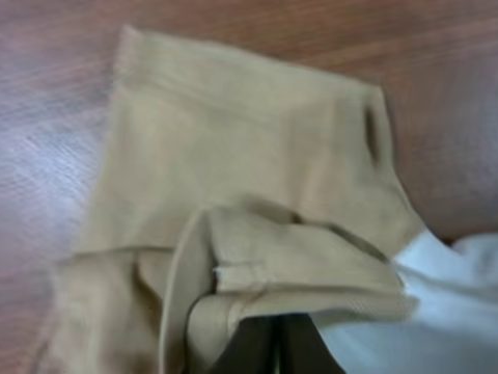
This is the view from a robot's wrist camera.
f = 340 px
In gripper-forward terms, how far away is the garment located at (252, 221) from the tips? Approximately 0.8 inches.
